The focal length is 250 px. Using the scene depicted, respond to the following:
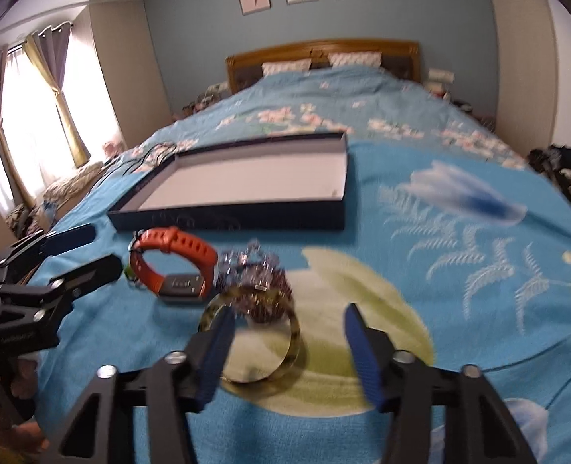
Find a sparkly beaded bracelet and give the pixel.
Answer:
(253, 274)

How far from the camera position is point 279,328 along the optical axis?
0.143 meters

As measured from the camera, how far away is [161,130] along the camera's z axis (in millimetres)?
1219

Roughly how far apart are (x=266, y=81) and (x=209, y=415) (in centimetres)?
214.4

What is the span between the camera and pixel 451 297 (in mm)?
132

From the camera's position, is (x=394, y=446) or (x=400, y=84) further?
(x=400, y=84)

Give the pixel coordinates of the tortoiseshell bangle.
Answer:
[253,335]

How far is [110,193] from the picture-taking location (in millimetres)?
414

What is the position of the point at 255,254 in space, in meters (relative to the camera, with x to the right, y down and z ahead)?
(-0.024, 0.018, 0.199)

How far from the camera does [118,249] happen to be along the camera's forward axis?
24.6 centimetres

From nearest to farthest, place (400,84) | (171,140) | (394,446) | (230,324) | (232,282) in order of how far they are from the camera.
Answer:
(394,446) < (230,324) < (232,282) < (171,140) < (400,84)

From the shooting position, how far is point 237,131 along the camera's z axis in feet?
2.144

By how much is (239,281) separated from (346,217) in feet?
0.370

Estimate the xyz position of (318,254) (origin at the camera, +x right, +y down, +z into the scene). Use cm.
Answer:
(2.5, 1.8, 18.7)

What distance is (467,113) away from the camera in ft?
5.046

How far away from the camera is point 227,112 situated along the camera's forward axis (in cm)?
106.7

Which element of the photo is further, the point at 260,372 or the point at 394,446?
the point at 260,372

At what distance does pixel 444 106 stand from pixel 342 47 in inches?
49.50

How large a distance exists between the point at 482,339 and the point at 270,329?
0.136 meters
